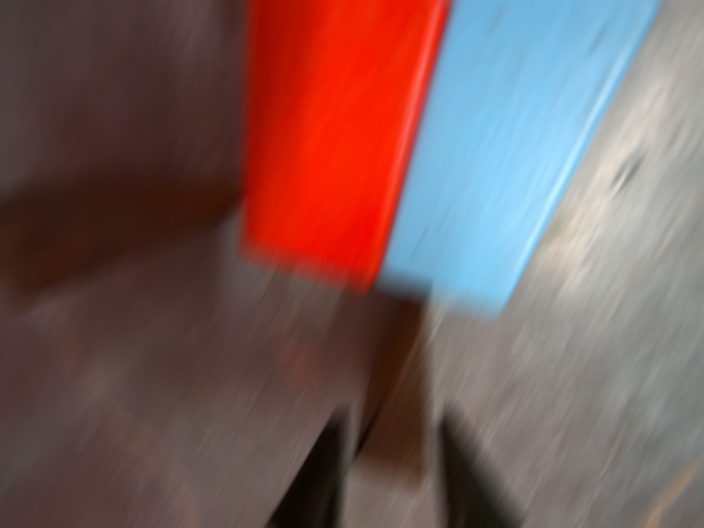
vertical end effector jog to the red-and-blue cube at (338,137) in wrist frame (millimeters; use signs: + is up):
83
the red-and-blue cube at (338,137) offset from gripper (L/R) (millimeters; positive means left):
9
